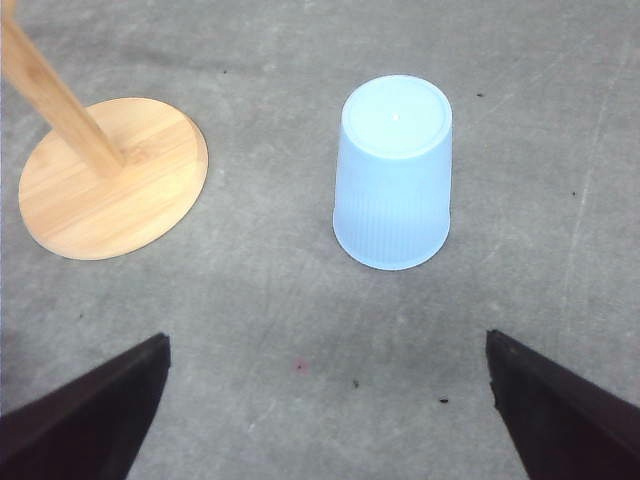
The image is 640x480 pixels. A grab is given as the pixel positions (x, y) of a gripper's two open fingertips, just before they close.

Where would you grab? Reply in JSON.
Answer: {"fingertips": [[321, 159], [468, 167]]}

